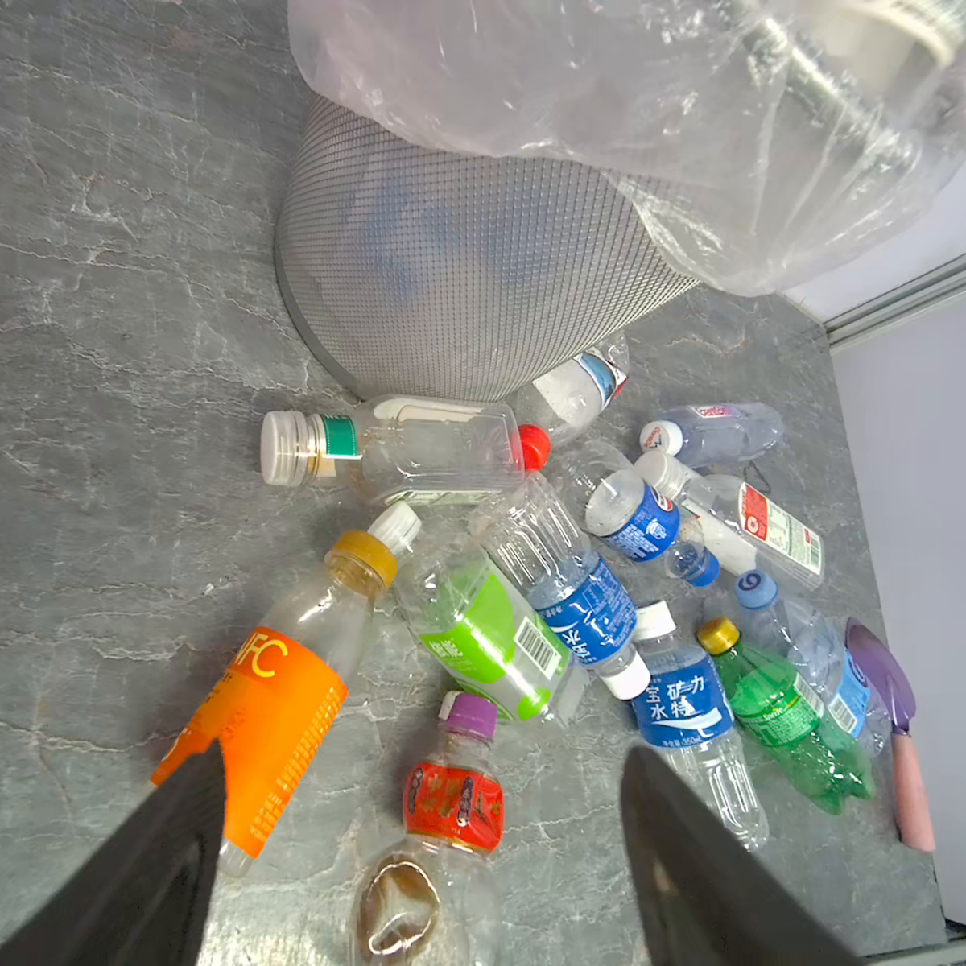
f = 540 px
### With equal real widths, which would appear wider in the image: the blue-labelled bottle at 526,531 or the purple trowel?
the blue-labelled bottle

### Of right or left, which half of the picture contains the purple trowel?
right

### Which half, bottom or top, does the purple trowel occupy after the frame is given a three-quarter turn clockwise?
top

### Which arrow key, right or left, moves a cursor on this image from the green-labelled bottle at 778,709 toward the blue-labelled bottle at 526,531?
left

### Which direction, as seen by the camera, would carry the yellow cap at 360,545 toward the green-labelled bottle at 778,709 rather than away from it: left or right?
right

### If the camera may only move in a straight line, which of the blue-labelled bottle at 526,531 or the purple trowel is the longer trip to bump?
the purple trowel

